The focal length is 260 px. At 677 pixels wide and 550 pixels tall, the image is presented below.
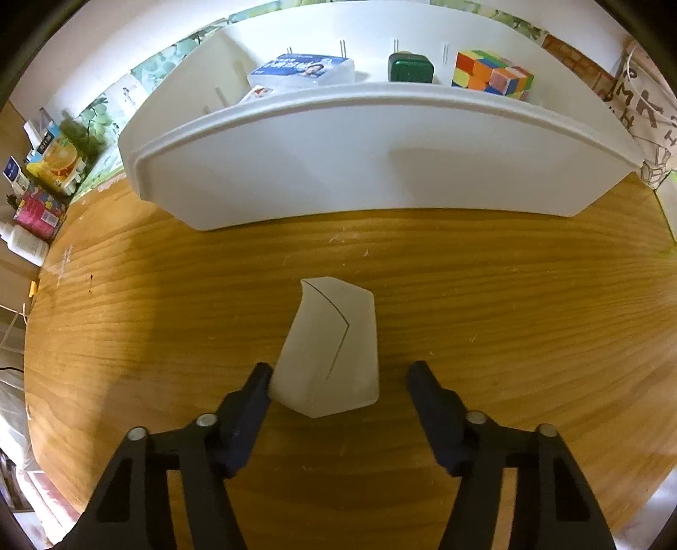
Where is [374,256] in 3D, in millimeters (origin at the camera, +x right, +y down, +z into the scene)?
(17, -23, 140)

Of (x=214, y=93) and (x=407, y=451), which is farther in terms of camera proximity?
(x=214, y=93)

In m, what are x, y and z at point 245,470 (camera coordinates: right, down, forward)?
(-0.054, 0.095, 0.114)

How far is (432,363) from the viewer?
0.402 ft

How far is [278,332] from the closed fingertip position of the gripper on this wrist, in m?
0.040

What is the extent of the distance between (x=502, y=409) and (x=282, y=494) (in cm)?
12.6

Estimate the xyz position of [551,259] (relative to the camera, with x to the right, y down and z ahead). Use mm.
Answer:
(138, -26, 130)

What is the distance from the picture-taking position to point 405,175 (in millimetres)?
113

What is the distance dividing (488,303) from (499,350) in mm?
27

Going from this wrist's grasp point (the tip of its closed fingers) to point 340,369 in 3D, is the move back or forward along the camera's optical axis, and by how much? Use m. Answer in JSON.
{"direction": "back", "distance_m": 0.026}

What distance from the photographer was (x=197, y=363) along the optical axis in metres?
0.133

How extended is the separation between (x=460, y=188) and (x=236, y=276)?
13.6 centimetres

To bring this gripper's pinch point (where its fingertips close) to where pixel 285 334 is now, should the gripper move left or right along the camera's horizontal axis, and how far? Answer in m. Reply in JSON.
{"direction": "left", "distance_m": 0.031}

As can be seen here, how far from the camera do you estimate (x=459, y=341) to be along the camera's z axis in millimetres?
124

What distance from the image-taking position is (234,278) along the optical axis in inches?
5.71

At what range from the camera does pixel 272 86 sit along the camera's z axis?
16.9 cm

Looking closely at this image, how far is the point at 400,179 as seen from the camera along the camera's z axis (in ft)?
0.380

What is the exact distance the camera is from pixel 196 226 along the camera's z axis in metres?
0.146

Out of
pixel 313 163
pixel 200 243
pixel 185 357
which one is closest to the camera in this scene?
pixel 313 163

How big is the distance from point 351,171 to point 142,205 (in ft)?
0.671

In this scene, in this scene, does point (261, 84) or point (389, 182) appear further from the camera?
point (261, 84)

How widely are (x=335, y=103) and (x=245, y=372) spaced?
0.431 feet

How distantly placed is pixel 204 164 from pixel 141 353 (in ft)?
0.436

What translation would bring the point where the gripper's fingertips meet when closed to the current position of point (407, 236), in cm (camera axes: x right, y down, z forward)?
(3.6, -7.2, 1.2)

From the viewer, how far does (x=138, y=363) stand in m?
0.137

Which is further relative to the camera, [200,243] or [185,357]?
[200,243]

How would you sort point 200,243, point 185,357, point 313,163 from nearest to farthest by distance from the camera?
point 313,163, point 185,357, point 200,243
